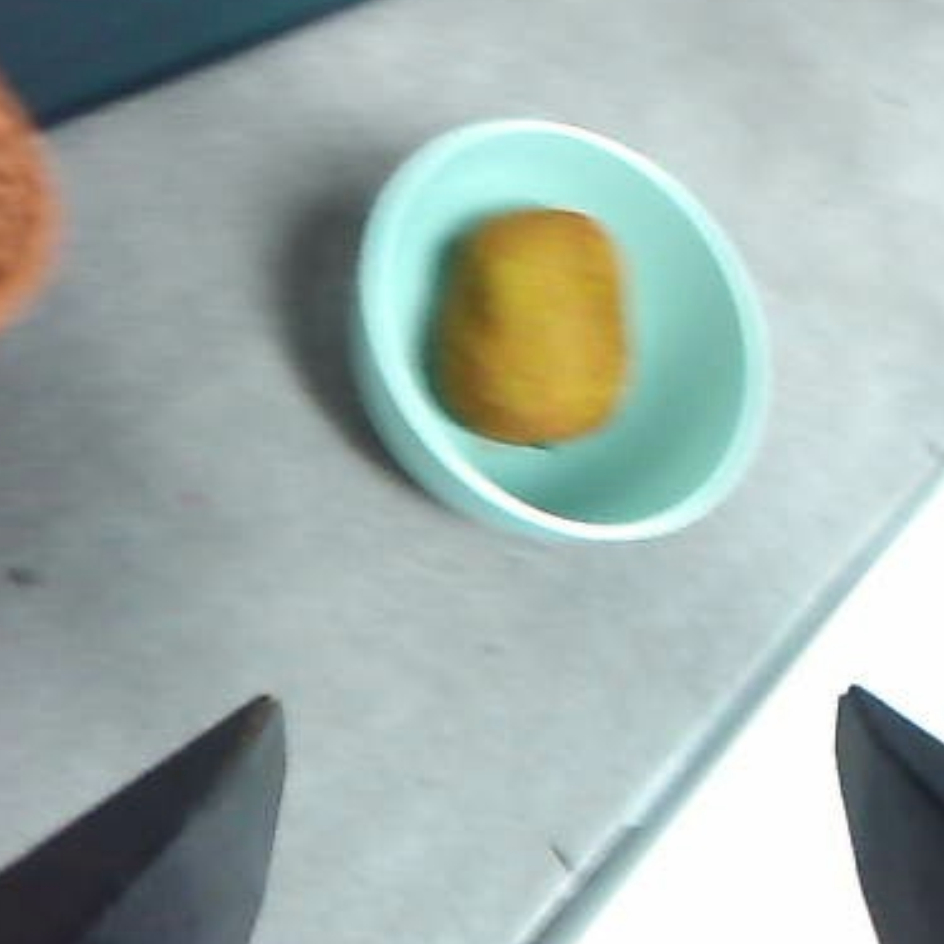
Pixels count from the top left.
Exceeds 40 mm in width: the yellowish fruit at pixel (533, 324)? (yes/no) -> Yes.
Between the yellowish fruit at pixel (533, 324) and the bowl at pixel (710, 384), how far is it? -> About 57 mm.
